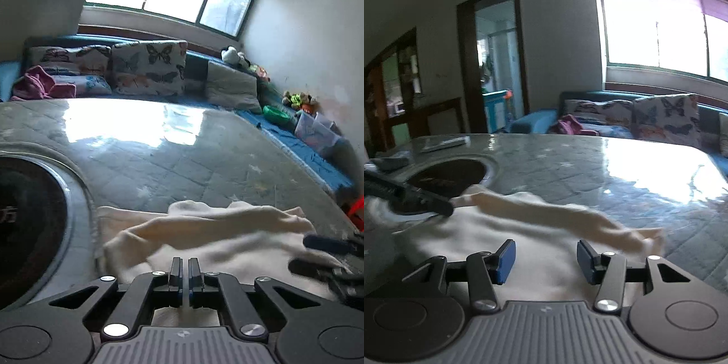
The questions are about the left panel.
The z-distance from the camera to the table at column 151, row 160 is 0.338 m.
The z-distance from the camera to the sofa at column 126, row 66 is 1.561 m.
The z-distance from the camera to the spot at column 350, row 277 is 0.144 m.
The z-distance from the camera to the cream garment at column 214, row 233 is 0.230 m.
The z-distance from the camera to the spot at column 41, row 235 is 0.192 m.
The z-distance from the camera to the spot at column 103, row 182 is 0.273 m.
